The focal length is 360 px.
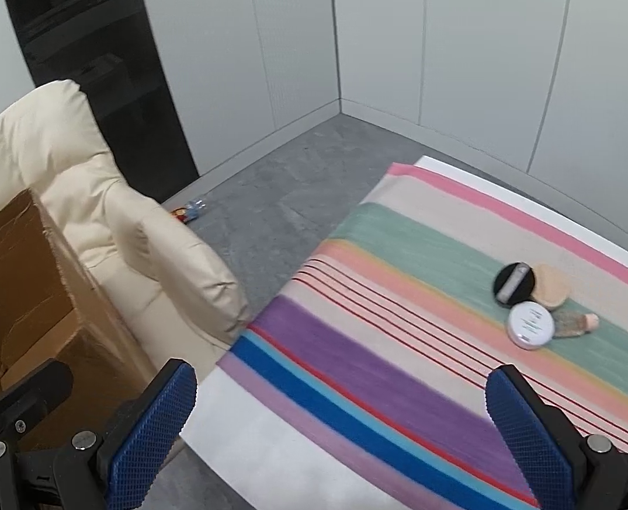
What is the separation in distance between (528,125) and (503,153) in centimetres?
16.1

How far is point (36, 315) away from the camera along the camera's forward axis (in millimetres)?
439

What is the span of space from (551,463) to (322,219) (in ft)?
3.618

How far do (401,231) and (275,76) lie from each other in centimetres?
105.4

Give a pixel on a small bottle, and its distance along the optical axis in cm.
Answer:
(574,325), 32.7 cm

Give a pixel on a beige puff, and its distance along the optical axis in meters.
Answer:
(552,287), 0.356 meters

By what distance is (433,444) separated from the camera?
287mm

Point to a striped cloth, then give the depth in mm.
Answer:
(396, 362), 348 mm

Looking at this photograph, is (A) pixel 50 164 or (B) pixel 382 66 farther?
(B) pixel 382 66

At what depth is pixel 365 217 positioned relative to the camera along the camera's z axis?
1.598ft

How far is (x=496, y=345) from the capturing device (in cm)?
34.1

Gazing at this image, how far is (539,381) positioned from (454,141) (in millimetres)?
1133

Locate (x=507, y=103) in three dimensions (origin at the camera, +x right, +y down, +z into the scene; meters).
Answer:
(0.622, -0.501, 0.973)

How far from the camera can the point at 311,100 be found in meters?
1.446

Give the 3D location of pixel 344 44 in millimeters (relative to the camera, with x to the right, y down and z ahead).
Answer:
(116, -884, 1320)

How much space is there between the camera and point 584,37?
631 millimetres

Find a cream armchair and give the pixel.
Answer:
(16, 164)

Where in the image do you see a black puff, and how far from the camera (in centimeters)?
(514, 285), 35.9 centimeters

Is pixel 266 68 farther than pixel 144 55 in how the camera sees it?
Yes

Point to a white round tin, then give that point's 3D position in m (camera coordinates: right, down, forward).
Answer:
[530, 325], at (0.233, 0.076, 0.332)

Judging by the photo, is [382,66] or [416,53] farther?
[382,66]

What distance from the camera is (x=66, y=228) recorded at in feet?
1.785

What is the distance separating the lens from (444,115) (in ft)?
3.946
